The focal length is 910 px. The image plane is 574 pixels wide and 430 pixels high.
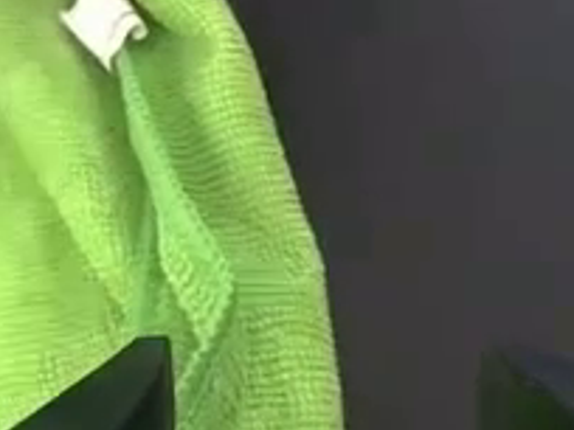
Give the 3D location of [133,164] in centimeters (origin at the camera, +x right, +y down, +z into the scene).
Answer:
(-3.3, -1.1, 19.3)

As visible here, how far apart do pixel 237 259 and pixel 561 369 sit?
93 mm

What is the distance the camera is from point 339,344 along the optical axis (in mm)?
181

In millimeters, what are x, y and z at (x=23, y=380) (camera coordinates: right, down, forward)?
(-52, 33, 176)

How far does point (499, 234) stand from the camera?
191 mm

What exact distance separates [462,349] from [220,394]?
0.049 metres

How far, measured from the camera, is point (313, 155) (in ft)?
0.651

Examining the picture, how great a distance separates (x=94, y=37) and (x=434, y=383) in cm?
10.2

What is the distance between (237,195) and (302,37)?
4.6cm

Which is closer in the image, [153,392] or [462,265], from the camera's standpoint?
[153,392]

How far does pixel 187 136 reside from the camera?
0.188 m

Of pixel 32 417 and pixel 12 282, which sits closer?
pixel 32 417

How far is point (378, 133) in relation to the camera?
20.1 cm

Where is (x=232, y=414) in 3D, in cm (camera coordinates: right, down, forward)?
(-1.0, 3.7, 17.0)

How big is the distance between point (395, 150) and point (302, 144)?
2.0 centimetres

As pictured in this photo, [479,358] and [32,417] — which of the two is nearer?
[32,417]

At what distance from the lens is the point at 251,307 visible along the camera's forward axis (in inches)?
6.89

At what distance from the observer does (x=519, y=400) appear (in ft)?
0.307

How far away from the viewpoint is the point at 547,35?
8.36 inches

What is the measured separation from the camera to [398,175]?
0.197 metres

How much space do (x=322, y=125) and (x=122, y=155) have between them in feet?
0.145
